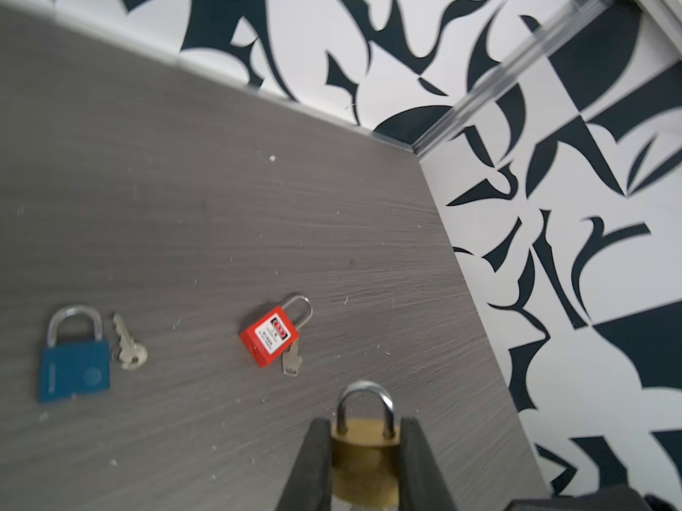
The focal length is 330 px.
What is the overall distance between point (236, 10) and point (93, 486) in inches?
19.33

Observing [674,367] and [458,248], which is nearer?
[674,367]

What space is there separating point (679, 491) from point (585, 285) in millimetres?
309

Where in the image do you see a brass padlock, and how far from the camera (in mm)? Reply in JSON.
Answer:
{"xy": [365, 460], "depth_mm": 76}

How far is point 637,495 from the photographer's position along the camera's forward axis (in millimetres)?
173

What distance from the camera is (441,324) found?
54.8 centimetres

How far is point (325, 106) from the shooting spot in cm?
61.9

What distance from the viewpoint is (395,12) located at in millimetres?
498

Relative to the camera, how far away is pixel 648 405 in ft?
1.59

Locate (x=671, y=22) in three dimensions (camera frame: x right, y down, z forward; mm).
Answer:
(488, -323, 445)

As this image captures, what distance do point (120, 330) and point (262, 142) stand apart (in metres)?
0.29

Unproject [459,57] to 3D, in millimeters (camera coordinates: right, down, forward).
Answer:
(227, -353, 605)

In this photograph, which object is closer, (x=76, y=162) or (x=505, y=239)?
(x=76, y=162)

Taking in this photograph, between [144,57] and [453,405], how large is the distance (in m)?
0.60

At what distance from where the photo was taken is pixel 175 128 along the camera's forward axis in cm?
39.1

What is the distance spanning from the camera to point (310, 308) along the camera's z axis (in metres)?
0.40

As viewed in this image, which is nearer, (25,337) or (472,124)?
(25,337)

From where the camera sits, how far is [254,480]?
0.29 m
